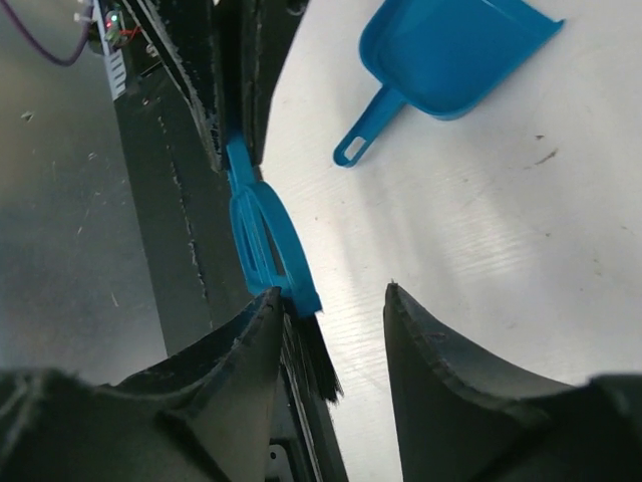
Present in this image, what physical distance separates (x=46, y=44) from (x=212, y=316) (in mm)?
432

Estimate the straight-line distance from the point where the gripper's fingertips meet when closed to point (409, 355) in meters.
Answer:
0.06

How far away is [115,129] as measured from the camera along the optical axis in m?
0.51

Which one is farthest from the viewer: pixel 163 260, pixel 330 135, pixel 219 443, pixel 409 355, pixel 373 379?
pixel 163 260

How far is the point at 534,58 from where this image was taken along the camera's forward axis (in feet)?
1.04

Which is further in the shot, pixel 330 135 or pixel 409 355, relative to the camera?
pixel 330 135

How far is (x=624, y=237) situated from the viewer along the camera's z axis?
289mm

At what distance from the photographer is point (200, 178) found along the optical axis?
0.45 meters

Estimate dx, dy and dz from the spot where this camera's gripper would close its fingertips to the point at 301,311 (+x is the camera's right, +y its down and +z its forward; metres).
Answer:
(-0.009, 0.007, 0.001)

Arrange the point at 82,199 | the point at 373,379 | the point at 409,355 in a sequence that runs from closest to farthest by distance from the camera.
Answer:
the point at 409,355 → the point at 373,379 → the point at 82,199

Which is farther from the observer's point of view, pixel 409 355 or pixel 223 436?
pixel 409 355

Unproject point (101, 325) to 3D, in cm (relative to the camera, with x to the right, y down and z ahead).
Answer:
(-25.4, 9.7, 50.3)

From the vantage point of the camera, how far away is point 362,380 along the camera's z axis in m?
0.36

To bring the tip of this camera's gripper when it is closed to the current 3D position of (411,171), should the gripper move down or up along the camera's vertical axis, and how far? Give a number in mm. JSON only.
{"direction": "up", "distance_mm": 76}

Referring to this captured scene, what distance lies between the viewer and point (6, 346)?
580mm

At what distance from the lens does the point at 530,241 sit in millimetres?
315

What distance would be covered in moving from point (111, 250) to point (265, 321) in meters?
0.45

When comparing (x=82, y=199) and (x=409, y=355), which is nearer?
(x=409, y=355)

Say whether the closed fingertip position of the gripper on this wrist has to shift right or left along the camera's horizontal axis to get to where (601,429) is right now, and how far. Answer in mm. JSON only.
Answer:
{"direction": "right", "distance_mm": 19}

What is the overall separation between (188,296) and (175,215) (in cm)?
8.7

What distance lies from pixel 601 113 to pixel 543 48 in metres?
0.07

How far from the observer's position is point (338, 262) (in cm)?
37.9

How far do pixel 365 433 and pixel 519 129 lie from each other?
0.896 feet

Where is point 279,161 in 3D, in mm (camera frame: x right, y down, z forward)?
(-40, -76, 410)

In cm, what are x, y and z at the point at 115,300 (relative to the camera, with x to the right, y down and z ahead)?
(-23.3, 6.7, 49.4)

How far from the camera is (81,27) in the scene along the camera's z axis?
0.54 m

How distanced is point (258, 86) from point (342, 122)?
0.24 meters
